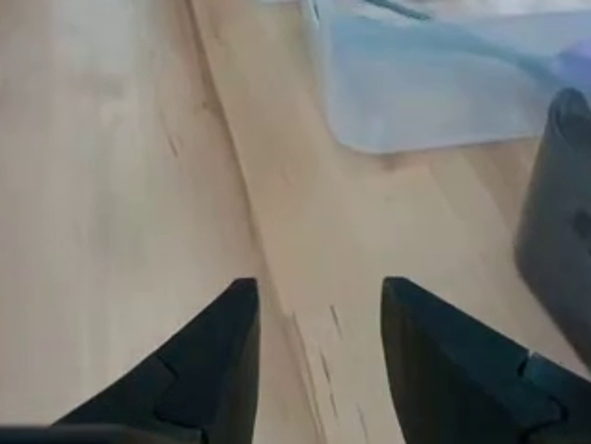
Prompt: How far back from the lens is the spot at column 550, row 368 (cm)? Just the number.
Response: 7.3

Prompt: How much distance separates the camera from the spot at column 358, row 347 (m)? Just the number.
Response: 0.252

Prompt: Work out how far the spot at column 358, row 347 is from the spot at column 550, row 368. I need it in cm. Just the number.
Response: 18.2

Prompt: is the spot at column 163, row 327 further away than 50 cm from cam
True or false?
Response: false

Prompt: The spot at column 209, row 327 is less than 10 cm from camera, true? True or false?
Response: true

